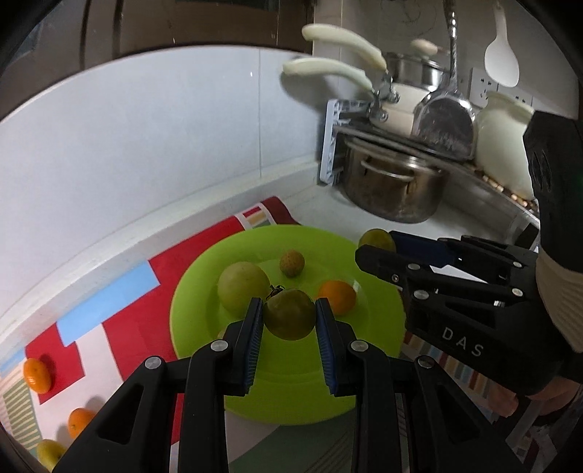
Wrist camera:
Compute the depth of the spot at (275,117) in camera coordinates. (in metres) Answer in JSON.
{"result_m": 0.289}
need distance the spot at (150,263) to the spot at (172,253)
(in metres) Answer in JSON.
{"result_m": 0.030}
Where along the depth axis is the spot at (150,263), counting from the camera? (in metres) Answer in JSON.
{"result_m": 0.226}
How much distance separates the camera from the spot at (172,253)? (in metres) Answer in JSON.
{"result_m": 0.241}
